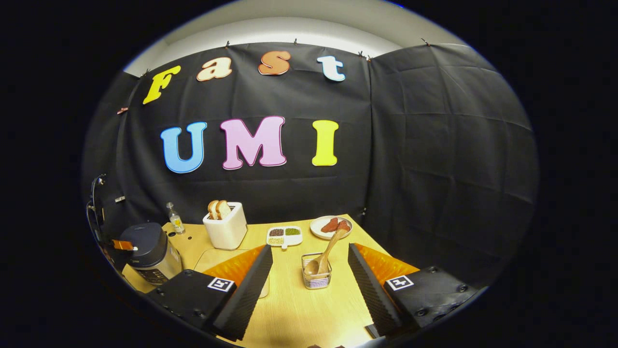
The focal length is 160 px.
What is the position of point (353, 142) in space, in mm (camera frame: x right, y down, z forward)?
(288, -264, 972)

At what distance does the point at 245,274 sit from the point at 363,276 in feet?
0.272

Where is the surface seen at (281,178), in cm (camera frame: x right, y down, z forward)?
(-16.0, 0.0, 86.5)

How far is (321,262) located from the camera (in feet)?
1.218

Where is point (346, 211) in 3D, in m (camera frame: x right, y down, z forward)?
(0.267, 0.270, 1.062)

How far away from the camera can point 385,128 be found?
0.906 m

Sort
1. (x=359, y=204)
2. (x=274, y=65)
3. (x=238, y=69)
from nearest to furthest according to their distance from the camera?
(x=238, y=69) → (x=274, y=65) → (x=359, y=204)

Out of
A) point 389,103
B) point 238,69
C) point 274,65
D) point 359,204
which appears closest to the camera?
point 238,69

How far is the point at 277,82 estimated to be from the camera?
2.431 feet

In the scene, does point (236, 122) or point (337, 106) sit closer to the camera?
point (236, 122)

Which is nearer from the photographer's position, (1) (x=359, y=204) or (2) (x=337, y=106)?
(2) (x=337, y=106)

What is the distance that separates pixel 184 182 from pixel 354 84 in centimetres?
134.9

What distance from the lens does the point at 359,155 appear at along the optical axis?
100.7 centimetres

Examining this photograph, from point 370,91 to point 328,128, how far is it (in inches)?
22.49

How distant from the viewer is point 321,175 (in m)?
0.941

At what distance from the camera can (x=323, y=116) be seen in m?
0.879

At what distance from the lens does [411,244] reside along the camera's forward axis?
0.725 m

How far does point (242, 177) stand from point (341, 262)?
676mm

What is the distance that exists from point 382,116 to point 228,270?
114.8cm

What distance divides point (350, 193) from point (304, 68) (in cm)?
101.9

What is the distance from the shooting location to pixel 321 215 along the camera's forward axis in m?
0.994

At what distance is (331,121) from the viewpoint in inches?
35.36
